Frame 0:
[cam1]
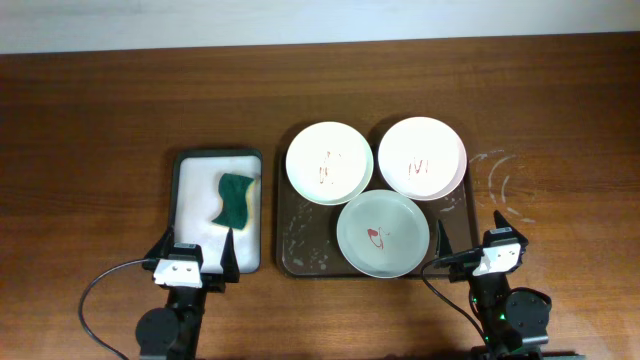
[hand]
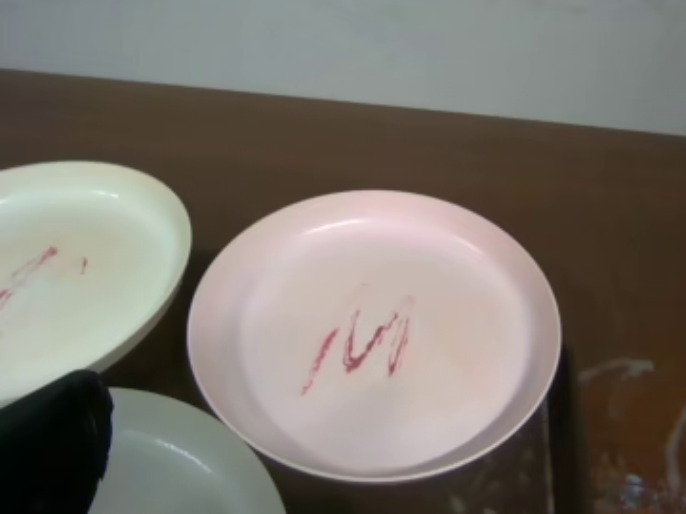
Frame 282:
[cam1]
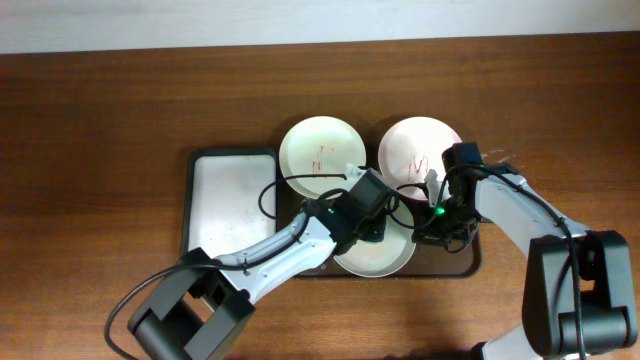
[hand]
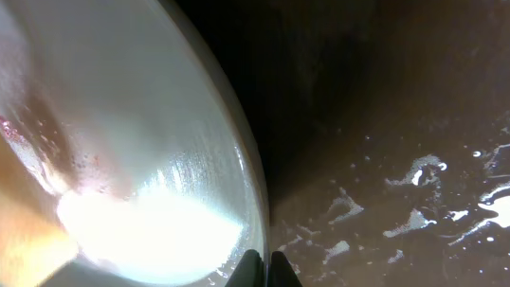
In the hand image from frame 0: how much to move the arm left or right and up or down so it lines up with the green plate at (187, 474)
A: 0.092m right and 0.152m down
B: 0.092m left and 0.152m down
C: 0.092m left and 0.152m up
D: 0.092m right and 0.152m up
B: 0.092m left and 0.152m down
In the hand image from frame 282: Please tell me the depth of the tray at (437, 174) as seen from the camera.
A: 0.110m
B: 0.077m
B: 0.077m
